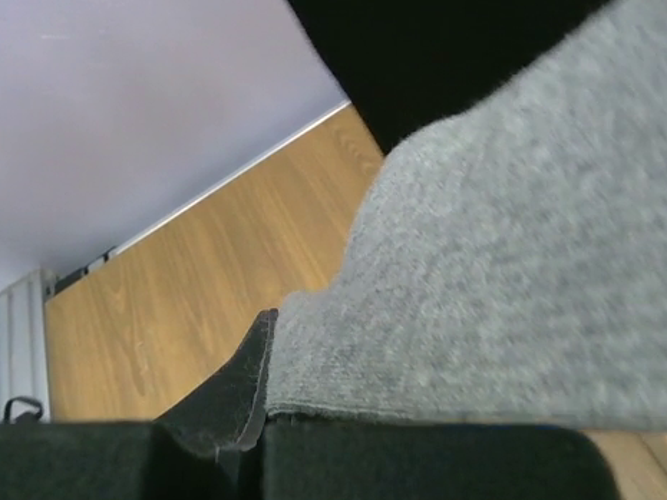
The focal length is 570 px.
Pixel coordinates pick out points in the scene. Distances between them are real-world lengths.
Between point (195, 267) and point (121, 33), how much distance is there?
234 millimetres

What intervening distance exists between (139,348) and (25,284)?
22.7 cm

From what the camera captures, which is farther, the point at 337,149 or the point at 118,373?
the point at 337,149

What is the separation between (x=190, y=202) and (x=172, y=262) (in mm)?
103

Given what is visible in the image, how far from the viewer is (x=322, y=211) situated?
1.771 feet

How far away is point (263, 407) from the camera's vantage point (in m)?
0.084

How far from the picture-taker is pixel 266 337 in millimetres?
121

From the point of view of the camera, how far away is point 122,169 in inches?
24.38

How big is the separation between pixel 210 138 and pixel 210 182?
0.206ft

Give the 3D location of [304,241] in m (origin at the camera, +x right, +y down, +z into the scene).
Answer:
(-0.027, -0.008, 0.527)

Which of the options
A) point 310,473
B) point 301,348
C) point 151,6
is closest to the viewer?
point 310,473

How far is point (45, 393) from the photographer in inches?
21.61

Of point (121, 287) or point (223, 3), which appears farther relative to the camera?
point (121, 287)

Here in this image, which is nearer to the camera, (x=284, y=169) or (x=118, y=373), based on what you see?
(x=118, y=373)

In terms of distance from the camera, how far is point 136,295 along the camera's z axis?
0.577m

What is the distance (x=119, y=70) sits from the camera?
0.542m

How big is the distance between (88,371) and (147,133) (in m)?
0.256

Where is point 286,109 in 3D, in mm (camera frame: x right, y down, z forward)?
(-55, -162, 649)

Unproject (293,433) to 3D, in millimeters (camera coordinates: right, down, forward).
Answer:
(-2, 11, 34)

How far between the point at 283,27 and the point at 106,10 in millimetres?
174

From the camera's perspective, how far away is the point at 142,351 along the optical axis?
1.742 feet

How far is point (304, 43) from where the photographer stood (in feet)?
1.974

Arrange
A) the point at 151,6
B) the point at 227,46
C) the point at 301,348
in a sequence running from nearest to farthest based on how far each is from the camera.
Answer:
1. the point at 301,348
2. the point at 151,6
3. the point at 227,46
